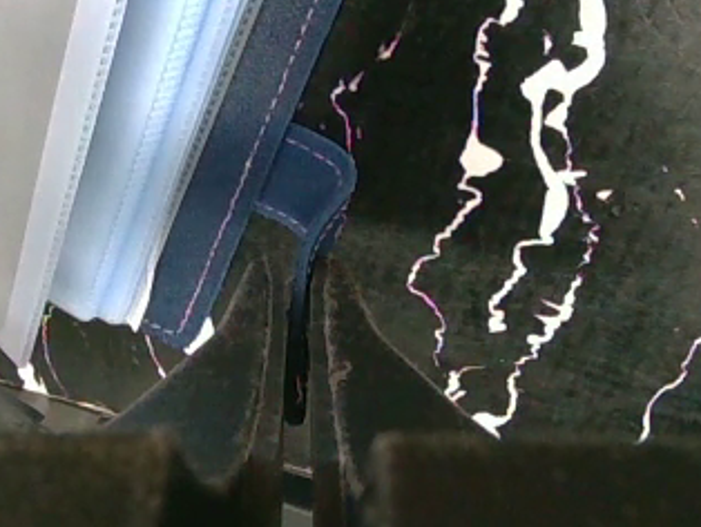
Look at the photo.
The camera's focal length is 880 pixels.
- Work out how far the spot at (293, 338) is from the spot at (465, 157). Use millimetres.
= 58
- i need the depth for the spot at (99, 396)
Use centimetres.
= 22.3
